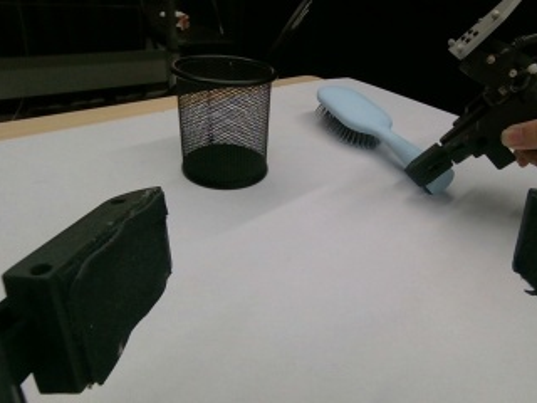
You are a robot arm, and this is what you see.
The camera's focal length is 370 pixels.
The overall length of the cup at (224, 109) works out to 5 inches.
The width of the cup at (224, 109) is 3 inches.
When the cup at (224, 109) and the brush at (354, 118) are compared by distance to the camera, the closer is the cup.
